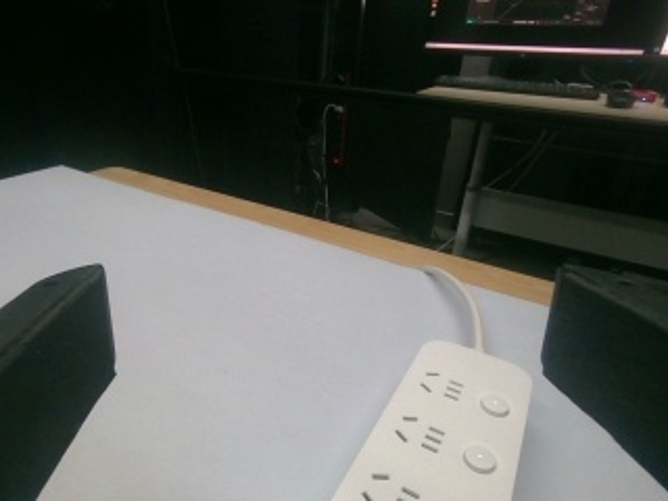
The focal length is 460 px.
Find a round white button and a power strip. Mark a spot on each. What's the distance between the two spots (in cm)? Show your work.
Round white button: pixel (479, 458), depth ≈ 21.4 cm
Power strip: pixel (439, 454), depth ≈ 21.8 cm
Offset across the image ≈ 1.8 cm
Depth offset = 21.8 - 21.4 = 0.4 cm
Straight-line distance = sqrt(offset across the image^2 + depth offset^2) = sqrt(1.8^2 + 0.4^2) = 1.8 cm
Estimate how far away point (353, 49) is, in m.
2.143
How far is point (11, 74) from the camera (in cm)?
93.0
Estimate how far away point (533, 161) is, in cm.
198.0
